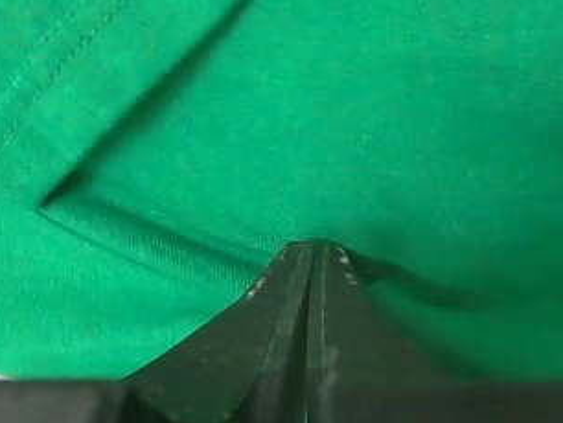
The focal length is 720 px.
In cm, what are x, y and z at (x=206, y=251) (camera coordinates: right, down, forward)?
(-1.6, 0.8, 15.6)

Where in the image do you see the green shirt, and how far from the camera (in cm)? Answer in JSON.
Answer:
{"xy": [400, 10], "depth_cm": 12.6}

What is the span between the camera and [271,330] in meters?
0.100

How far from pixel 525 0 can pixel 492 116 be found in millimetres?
20

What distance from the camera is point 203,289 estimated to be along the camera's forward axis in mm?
156

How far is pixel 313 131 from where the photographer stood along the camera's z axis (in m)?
0.138

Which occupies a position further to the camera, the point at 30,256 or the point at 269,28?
the point at 30,256

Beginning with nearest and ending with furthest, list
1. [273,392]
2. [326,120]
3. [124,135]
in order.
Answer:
[273,392]
[326,120]
[124,135]

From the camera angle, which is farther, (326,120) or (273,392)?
(326,120)

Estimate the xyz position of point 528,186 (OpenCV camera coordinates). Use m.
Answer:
(0.044, -0.004, 0.124)

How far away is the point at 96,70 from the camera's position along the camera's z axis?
149 mm

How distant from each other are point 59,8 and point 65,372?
85mm

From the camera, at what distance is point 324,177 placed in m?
0.140

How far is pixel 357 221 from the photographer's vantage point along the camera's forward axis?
138mm

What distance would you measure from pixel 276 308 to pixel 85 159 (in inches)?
2.87

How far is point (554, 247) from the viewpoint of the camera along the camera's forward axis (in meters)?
0.126

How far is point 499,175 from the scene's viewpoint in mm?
126
